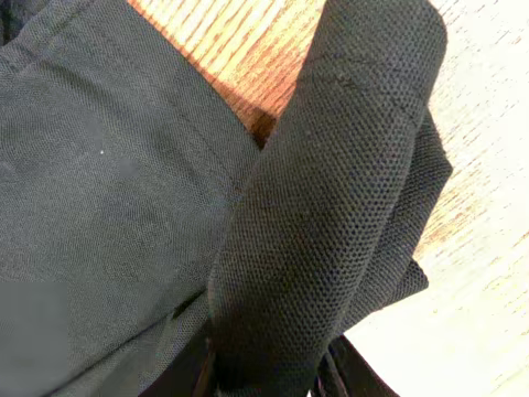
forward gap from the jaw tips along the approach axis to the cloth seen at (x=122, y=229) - 5.1 centimetres
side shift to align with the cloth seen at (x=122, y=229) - Left: 6.1 centimetres
